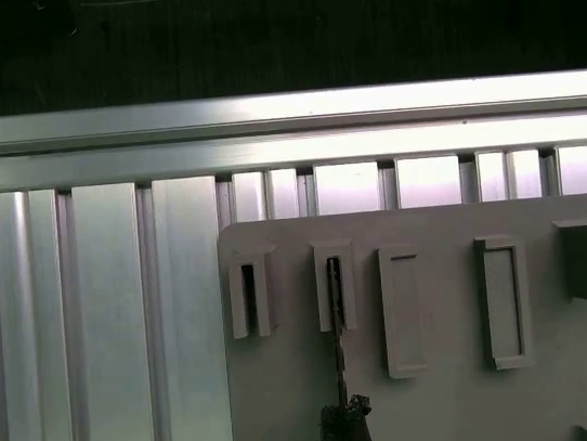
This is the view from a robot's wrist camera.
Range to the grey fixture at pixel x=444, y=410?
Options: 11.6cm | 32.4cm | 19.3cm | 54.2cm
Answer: 19.3cm
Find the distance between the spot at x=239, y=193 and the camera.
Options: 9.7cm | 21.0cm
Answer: 21.0cm
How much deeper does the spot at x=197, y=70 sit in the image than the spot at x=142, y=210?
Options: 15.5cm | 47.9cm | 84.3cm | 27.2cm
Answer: 84.3cm
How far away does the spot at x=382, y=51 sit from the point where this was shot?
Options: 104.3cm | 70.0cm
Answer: 104.3cm
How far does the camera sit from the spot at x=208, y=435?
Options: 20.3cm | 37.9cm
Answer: 20.3cm
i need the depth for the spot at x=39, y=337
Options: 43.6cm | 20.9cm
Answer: 20.9cm
